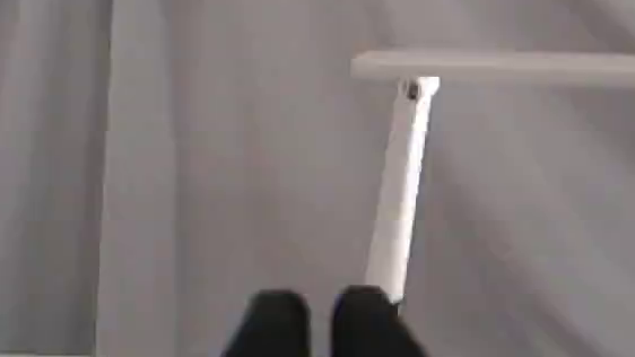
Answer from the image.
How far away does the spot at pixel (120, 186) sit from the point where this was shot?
approximately 64.7 in

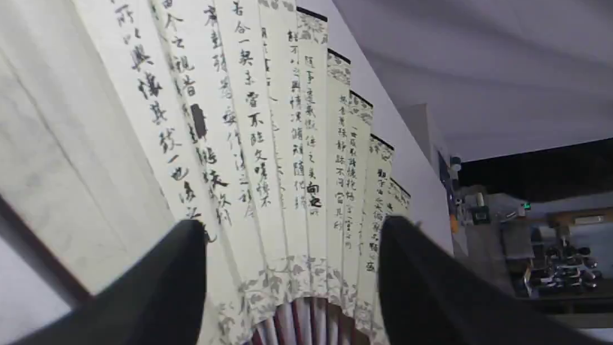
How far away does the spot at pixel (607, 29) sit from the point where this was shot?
approximately 57.0 in

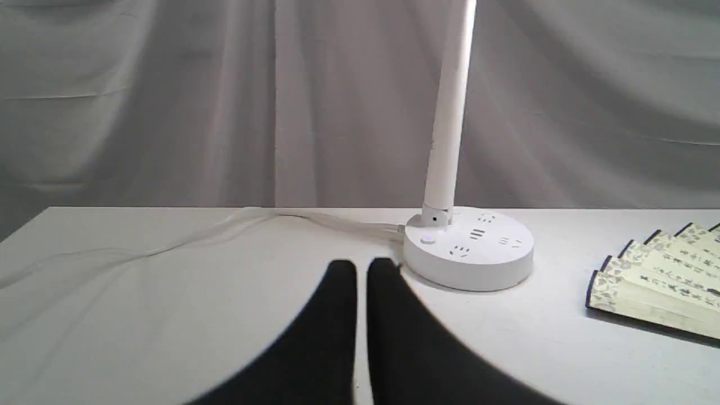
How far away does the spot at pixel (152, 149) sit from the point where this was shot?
approximately 58.9 in

